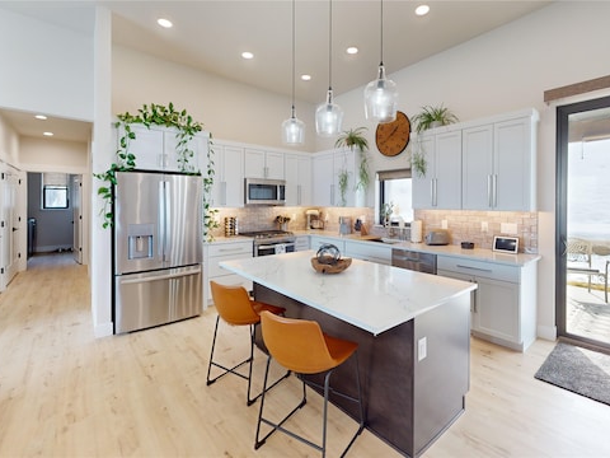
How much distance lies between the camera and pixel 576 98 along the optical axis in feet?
9.54

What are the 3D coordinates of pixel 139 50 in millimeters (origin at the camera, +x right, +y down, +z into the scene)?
(-2243, -2446, 4467)

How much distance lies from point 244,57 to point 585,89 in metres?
4.05

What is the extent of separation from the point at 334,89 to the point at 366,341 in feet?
15.6

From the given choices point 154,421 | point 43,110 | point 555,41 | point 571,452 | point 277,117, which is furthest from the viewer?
point 277,117

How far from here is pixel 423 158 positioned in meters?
3.93

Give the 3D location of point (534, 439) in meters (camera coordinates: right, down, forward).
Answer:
(1.43, 1.30, 1.83)

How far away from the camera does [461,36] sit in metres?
3.64

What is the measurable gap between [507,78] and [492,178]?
122 cm

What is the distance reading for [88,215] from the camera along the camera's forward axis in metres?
7.23

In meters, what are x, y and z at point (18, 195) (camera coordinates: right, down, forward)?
(-5.74, -0.68, 6.78)

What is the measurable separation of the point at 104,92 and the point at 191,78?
163 cm

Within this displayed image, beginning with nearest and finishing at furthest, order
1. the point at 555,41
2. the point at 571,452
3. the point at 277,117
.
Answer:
1. the point at 571,452
2. the point at 555,41
3. the point at 277,117

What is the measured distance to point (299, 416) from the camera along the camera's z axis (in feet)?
7.11

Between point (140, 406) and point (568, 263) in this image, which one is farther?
point (568, 263)

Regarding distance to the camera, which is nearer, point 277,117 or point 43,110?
point 43,110

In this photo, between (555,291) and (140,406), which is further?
(555,291)

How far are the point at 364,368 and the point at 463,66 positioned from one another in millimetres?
3835

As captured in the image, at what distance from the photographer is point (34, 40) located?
3920 mm

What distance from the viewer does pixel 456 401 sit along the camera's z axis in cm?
205

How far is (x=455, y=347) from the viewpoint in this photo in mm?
2018

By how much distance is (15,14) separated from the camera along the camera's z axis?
3814 millimetres

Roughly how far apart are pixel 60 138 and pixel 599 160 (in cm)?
913
